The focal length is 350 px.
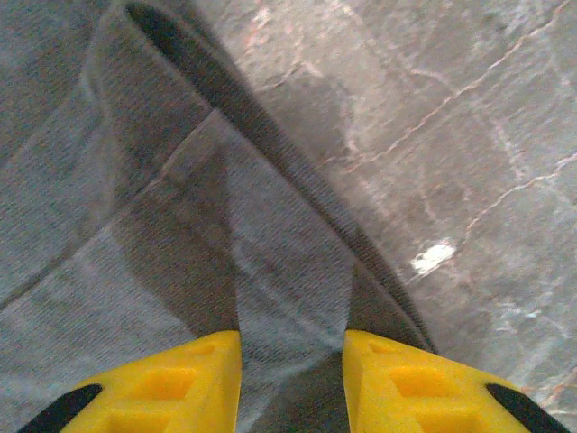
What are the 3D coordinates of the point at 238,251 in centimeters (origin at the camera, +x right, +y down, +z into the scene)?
(-1.4, 1.0, 9.1)

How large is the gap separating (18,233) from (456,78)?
118 mm

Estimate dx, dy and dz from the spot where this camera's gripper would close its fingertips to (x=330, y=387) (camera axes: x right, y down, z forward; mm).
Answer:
(11, 16, 9)

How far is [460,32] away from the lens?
0.267ft

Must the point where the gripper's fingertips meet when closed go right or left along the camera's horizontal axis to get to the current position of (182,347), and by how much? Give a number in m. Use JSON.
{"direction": "left", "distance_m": 0.025}

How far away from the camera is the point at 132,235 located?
90 mm

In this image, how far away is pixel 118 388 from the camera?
0.06 m

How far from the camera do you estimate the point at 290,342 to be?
0.10 m

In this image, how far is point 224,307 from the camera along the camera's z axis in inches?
3.74

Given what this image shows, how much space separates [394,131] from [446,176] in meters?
0.02

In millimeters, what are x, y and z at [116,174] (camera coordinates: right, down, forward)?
(-43, -10, 87)

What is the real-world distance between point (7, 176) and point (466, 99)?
116 millimetres

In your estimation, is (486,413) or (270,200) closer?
(486,413)

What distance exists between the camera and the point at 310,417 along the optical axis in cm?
10.5

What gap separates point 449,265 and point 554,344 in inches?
1.65

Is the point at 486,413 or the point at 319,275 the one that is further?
the point at 319,275

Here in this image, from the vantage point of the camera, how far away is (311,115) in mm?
86

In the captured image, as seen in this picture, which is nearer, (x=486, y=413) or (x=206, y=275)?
(x=486, y=413)

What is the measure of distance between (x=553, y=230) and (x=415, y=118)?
49 mm

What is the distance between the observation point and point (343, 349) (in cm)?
9.5

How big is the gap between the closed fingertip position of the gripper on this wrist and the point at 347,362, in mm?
15

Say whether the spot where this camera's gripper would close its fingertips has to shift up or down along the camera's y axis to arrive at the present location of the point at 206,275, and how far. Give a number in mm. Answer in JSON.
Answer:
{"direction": "up", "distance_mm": 19}

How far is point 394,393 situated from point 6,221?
0.10 m

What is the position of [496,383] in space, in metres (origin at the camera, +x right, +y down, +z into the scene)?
(0.037, 0.031, 0.063)

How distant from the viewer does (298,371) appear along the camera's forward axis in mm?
101
